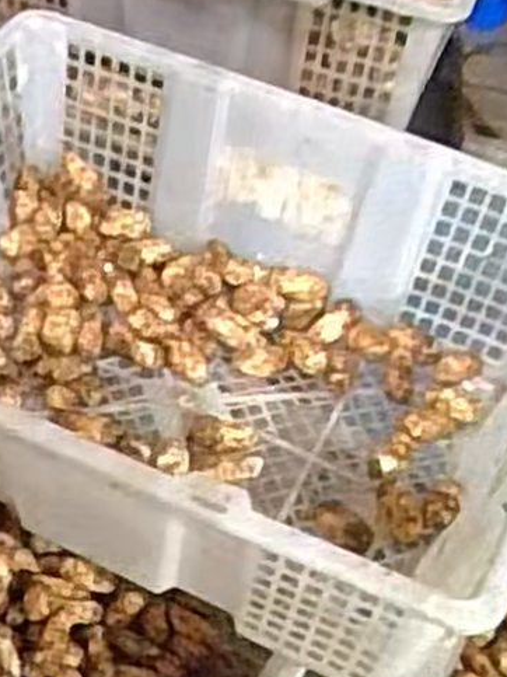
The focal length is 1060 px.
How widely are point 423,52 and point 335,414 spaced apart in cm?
33.0

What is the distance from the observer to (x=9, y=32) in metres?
0.84

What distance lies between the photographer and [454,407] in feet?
2.66

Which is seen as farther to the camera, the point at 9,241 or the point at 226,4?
the point at 226,4

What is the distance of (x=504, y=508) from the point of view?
1.978ft

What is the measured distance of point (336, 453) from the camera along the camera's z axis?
0.79m

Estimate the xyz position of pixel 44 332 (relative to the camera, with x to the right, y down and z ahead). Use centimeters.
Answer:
(-15.7, -0.4, 78.8)

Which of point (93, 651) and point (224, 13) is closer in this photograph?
point (93, 651)

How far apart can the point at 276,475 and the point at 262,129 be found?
0.853 feet

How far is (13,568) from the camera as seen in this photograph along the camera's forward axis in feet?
2.71

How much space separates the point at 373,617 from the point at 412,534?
0.539ft

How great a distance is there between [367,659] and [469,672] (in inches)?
6.87

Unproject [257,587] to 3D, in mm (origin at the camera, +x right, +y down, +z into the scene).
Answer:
(2, 146, 613)

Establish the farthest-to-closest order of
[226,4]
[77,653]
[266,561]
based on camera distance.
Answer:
[226,4] → [77,653] → [266,561]

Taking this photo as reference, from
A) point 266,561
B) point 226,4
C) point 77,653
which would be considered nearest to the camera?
point 266,561

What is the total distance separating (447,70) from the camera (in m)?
1.37

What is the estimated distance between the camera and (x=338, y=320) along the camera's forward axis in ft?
2.75

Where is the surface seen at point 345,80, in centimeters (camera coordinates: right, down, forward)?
(7.7, -22.3, 96.8)

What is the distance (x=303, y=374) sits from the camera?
2.679 feet

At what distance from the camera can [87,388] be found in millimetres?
767

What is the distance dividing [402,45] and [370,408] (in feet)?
1.04

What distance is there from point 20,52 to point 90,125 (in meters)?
0.08

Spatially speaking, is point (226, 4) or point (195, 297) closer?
point (195, 297)
